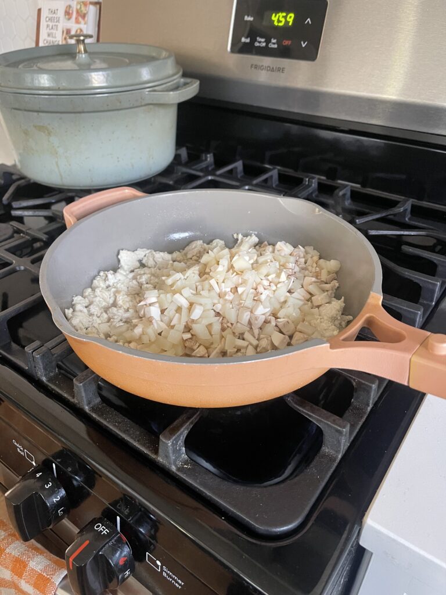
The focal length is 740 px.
closer: the pink skillet handle @ [97, 203] or the black control knob @ [36, 502] = the black control knob
closer: the spot at [408, 43] or the spot at [248, 380] = the spot at [248, 380]
closer: the food in pan or the spot at [442, 166] = the food in pan
closer: the gray pan interior or the spot at [364, 450] = the spot at [364, 450]
